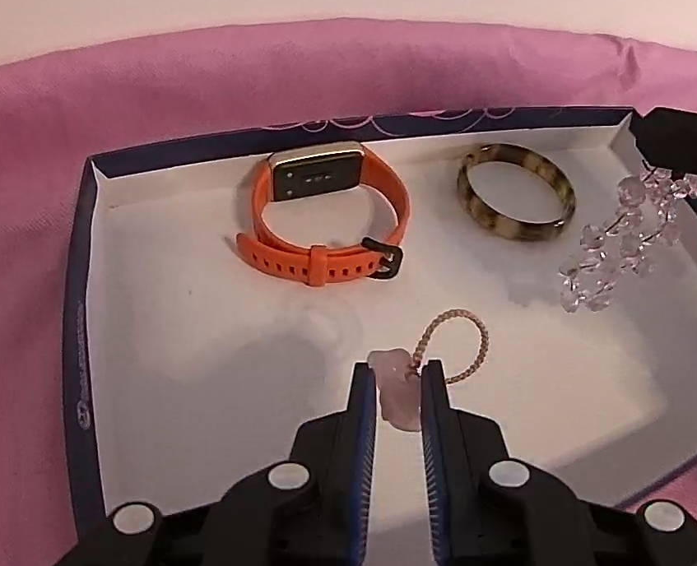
Query: Distance of pixel x=145, y=448 from the lens (inches)?
Result: Depth: 6.0 inches.
Query: Depth reading at pixel x=124, y=565 (inches)?
Result: It's 2.4 inches away.
Query: Of pixel x=197, y=536 and pixel x=336, y=205, which lies nearer to the camera?
Result: pixel x=197, y=536
Query: Can you estimate how far pixel x=197, y=536 is from pixel x=55, y=105 (inches)?
Result: My estimate is 9.6 inches.
Query: What's the camera depth reading for pixel x=55, y=105 (inches)?
Result: Estimated at 9.0 inches.
Query: Work out how far pixel x=207, y=76 is from the camera's viewpoint. In inches, please.
Result: It's roughly 9.7 inches from the lens.
Query: Has pixel x=360, y=232 got more than 5 inches of space between it and the camera? Return a boolean.
Result: True
Query: How much is the distance from pixel x=336, y=205 to pixel x=207, y=76 (inches)?
Result: roughly 4.1 inches
